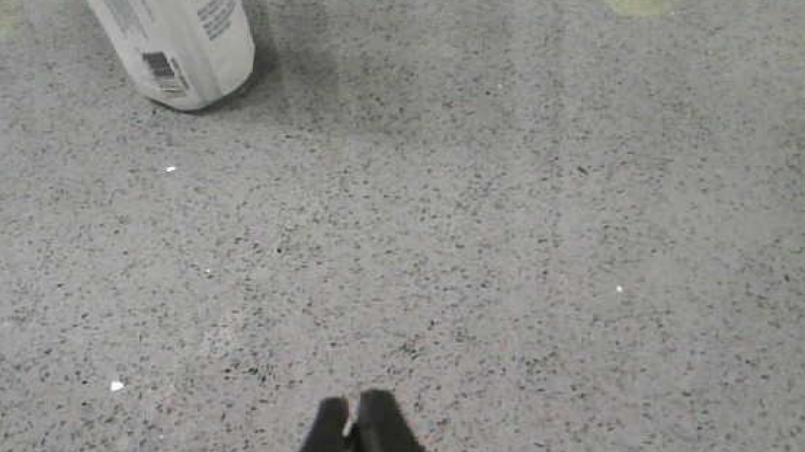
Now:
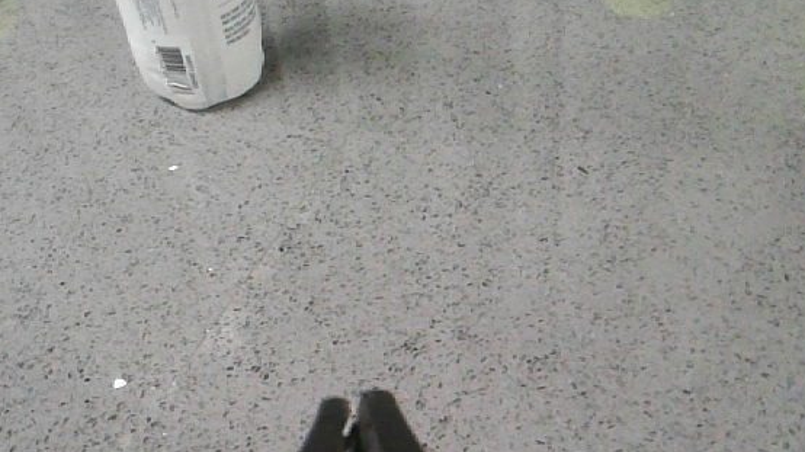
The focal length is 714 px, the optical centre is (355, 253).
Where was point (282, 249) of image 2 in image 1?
[280, 250]
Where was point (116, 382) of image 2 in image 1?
[114, 385]
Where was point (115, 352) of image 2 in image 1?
[112, 354]
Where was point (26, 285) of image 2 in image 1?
[24, 287]
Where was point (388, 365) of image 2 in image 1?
[386, 367]
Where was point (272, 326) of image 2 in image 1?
[270, 328]
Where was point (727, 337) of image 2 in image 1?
[727, 339]
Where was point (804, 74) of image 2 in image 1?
out of view
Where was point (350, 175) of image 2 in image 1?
[349, 175]
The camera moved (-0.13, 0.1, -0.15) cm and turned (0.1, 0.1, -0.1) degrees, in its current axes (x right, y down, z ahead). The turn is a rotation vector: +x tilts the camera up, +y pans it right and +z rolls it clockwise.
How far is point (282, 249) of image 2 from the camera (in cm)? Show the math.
Match in image 1: (280, 250)
Lens distortion: small
Corrected for the turn = (280, 250) rotated by (-0.1, -0.1, 0.1) degrees = (279, 251)
Disparity in x = 279 - 282 = -3 px, too small to triangulate
Estimated depth: about 33.4 cm
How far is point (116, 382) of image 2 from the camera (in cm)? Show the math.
Match in image 1: (114, 385)
Lens distortion: small
Corrected for the turn = (114, 385) rotated by (-0.1, -0.1, 0.1) degrees = (112, 386)
Disparity in x = 112 - 116 = -4 px, too small to triangulate
Estimated depth: about 29.2 cm
